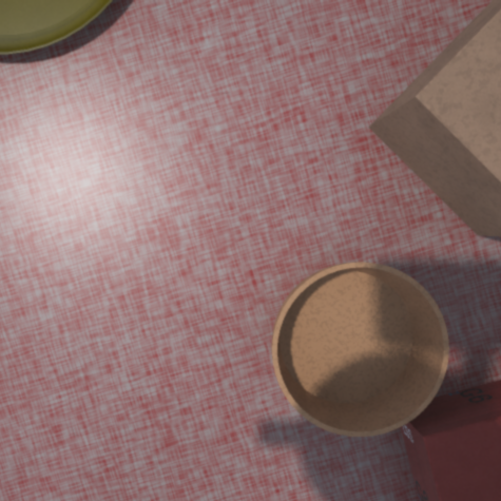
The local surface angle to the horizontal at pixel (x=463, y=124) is 0 degrees.
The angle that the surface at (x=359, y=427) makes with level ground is 83 degrees.
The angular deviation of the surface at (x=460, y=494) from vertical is 90 degrees.
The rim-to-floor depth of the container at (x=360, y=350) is 0.032 metres.
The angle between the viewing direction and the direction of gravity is 4 degrees.
